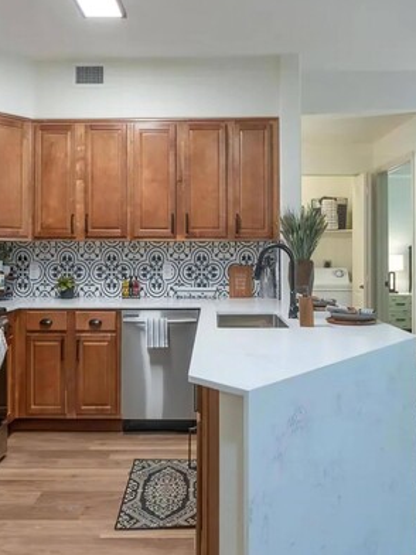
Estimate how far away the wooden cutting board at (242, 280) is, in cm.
420.7
